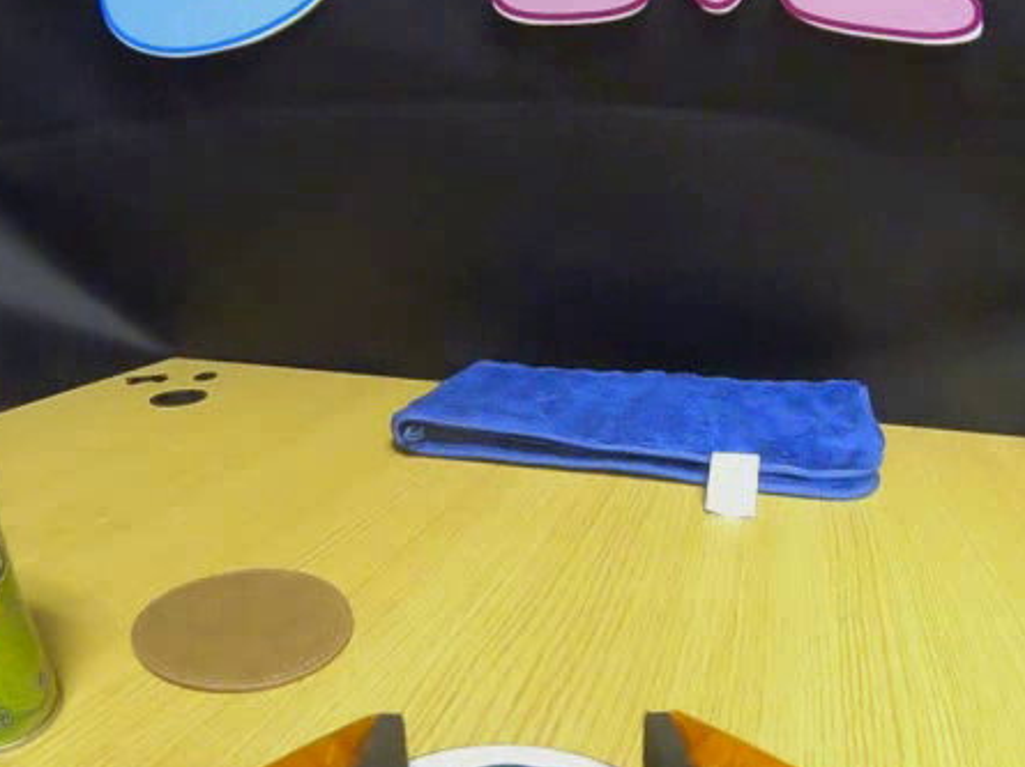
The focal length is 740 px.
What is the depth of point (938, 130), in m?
0.480
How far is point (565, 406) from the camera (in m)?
0.619
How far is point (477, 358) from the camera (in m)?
0.713
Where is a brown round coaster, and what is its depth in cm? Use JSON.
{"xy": [243, 627], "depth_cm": 30.5}
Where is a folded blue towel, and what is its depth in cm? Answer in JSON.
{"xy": [639, 424], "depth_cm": 57.2}
